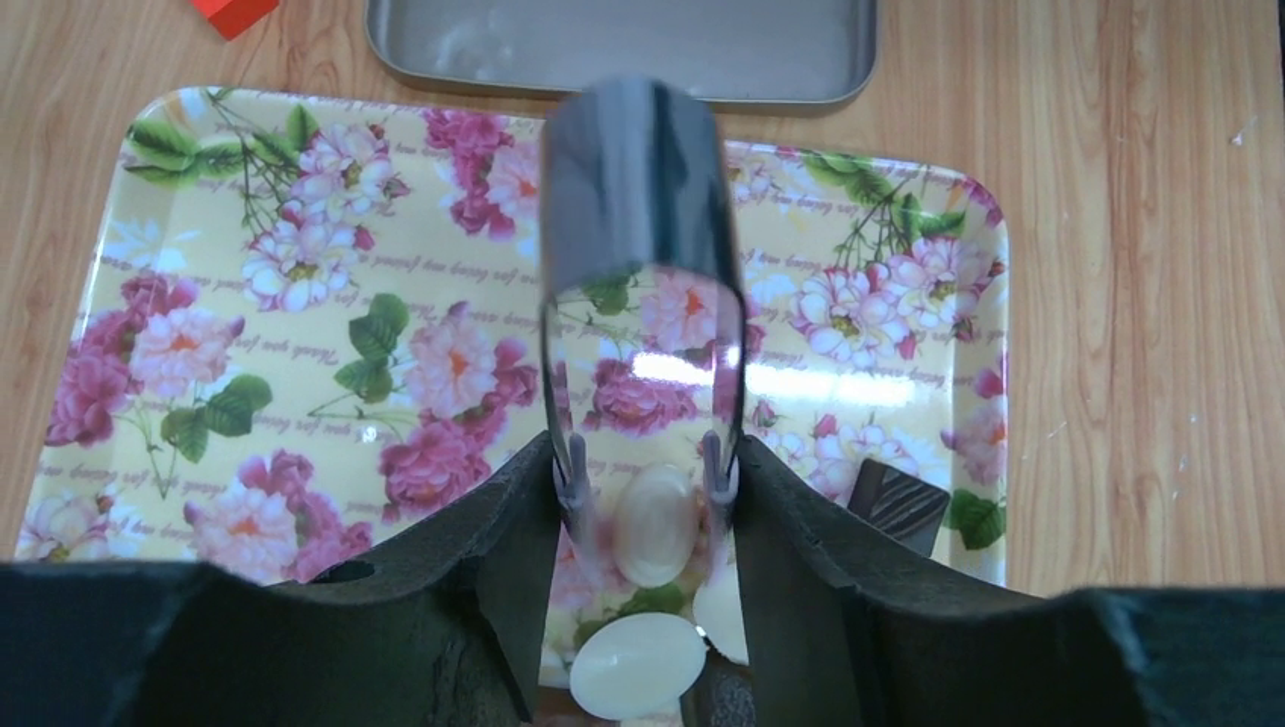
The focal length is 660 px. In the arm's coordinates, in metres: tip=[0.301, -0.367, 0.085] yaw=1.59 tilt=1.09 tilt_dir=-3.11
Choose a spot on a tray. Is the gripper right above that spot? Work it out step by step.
Tray: pixel (773, 56)
Going straight down, the gripper lands at: (651, 463)
Gap right in the picture ~ 0.044 m
Gap up in the picture ~ 0.149 m
Picture right, in the arm's axes = (cos(yaw), sin(yaw)) = (cos(1.59), sin(1.59)) = (-0.019, 1.000)
Picture up, in the arm's axes = (-sin(yaw), cos(yaw)) = (-1.000, -0.019)
Move = gap right * picture right + gap up * picture up = 0.044 * (-0.019, 1.000) + 0.149 * (-1.000, -0.019) = (-0.150, 0.041) m
New position = tip + move = (0.301, -0.367) + (-0.150, 0.041) = (0.151, -0.326) m
Distance to move = sqrt((-0.150)**2 + 0.041**2) = 0.156 m
Lined up (within 0.02 m)? 0.156 >= 0.02, so no
